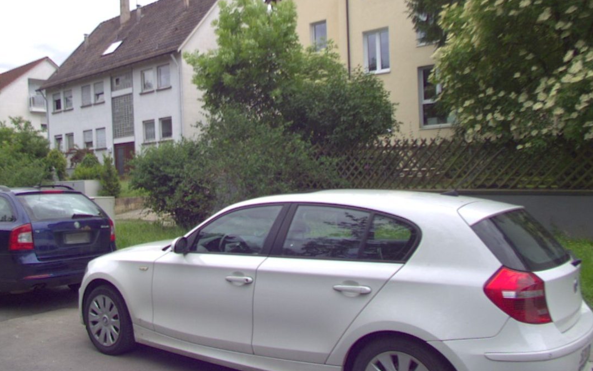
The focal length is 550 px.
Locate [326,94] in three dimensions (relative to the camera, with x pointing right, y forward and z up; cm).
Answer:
(83, 1657, 258)

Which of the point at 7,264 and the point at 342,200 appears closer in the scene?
the point at 7,264

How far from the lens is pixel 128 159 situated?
103 ft

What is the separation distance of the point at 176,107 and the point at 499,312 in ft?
89.0

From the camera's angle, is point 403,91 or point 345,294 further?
point 403,91

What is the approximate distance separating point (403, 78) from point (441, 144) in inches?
110

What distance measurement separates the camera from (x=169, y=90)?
96.5 ft

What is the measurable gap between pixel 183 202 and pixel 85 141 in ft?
83.2

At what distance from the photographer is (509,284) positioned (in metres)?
3.27

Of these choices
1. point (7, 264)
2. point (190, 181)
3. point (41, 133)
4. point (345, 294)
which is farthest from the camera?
point (41, 133)

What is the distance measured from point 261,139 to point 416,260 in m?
10.4

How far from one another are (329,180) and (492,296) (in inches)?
380

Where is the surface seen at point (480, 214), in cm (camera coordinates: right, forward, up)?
(328, 1094, -51)

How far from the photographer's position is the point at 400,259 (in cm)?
350

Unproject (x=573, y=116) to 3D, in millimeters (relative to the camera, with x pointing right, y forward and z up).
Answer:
(4143, 9376, 1032)

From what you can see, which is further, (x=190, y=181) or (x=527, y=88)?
(x=190, y=181)

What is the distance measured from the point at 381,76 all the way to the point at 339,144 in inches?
417

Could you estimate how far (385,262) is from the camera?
3.72 m

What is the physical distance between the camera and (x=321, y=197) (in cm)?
1274

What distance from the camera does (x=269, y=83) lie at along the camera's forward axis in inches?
494

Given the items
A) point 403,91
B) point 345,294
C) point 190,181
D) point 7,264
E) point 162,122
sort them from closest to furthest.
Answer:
point 345,294 < point 7,264 < point 190,181 < point 403,91 < point 162,122

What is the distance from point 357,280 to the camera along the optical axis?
455 centimetres

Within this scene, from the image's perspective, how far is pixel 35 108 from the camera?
43346mm
